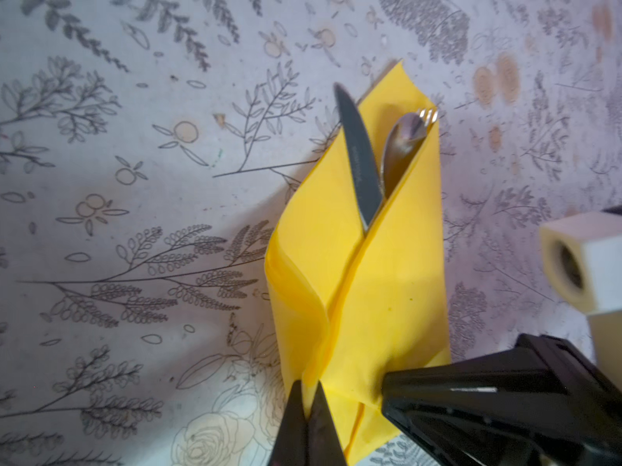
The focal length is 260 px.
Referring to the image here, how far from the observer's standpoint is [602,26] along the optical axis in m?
0.341

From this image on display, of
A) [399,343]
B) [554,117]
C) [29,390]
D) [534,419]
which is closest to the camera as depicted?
[29,390]

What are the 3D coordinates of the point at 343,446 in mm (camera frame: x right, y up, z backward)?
(18, -108, -137)

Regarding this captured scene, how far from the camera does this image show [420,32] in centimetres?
17.5

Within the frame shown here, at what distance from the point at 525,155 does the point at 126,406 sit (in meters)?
0.332

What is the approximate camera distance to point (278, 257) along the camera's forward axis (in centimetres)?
12.0

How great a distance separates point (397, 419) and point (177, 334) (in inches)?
4.67

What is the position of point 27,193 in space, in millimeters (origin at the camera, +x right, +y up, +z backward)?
(-91, 12, -83)

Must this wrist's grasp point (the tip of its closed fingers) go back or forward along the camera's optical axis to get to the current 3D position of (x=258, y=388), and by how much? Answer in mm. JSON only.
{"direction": "forward", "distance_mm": 27}

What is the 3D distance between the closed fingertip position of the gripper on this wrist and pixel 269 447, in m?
0.054

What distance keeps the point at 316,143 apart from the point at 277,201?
0.036 meters

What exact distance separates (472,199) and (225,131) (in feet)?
0.609

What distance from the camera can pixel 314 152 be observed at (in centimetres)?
13.5

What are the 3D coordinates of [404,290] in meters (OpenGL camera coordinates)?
(0.053, -0.031, -0.149)

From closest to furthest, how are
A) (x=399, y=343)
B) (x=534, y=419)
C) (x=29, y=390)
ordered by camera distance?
(x=29, y=390) < (x=534, y=419) < (x=399, y=343)

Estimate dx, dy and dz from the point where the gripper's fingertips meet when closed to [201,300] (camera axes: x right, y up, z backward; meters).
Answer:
(-0.044, 0.028, -0.016)

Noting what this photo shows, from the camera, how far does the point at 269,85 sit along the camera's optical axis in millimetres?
124

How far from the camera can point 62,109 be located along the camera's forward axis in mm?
88

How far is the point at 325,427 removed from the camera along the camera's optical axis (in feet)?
0.223

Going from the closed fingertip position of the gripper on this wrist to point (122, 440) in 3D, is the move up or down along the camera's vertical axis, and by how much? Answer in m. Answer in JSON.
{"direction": "down", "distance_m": 0.018}

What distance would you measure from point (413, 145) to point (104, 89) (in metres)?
0.147

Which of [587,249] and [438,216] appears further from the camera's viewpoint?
[438,216]

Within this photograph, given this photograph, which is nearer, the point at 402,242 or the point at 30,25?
the point at 30,25

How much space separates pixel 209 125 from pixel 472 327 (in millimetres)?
223

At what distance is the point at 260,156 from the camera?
0.121 metres

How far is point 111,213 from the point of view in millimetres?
93
